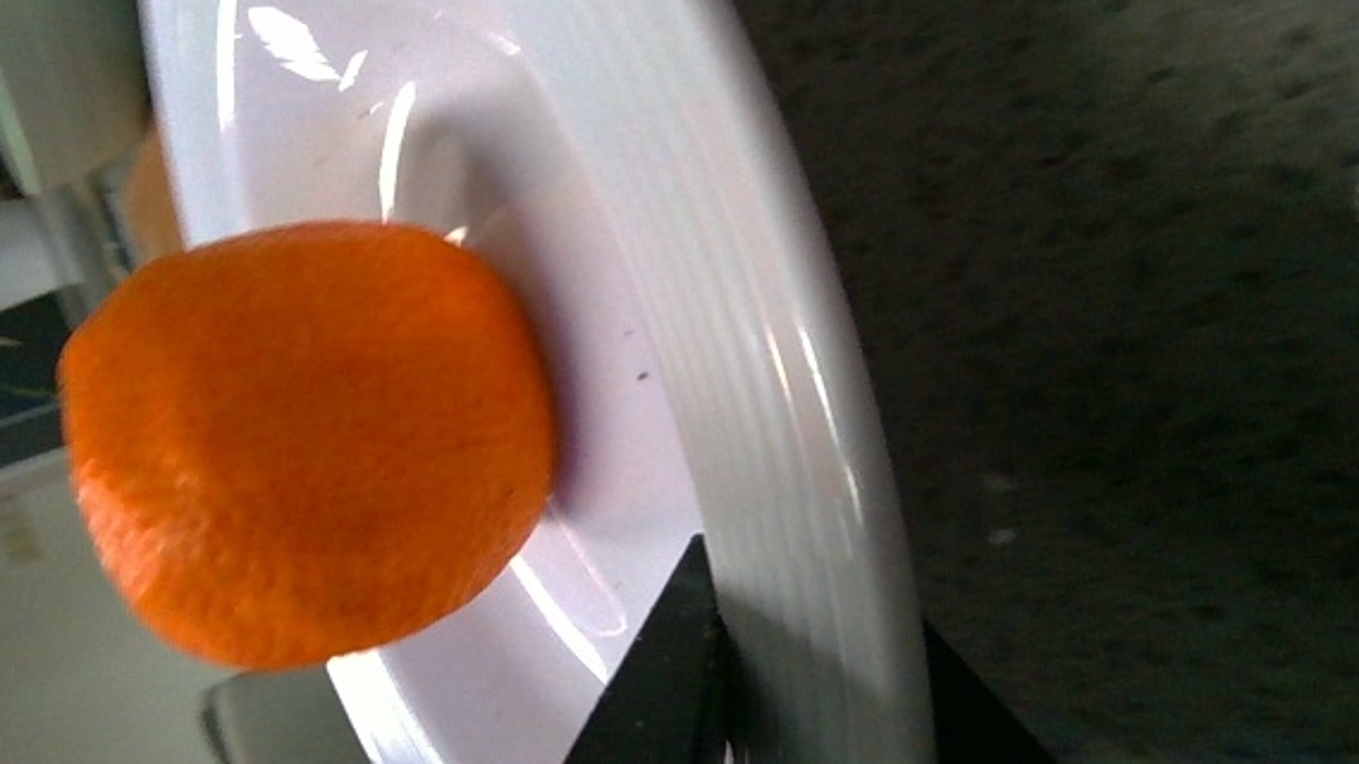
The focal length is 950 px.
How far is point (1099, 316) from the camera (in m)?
0.08
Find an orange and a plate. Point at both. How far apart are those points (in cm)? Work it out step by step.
Orange: at (309, 430), depth ≈ 12.8 cm
Plate: at (438, 8), depth ≈ 13.9 cm
Difference in the image plane ≈ 6.3 cm
Depth difference = 13.9 − 12.8 = 1.1 cm
Distance = √(difference in the image plane² + depth difference²) = √(6.3² + 1.1²) = 6.4 cm
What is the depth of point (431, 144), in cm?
16.2
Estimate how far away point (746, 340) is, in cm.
6.9
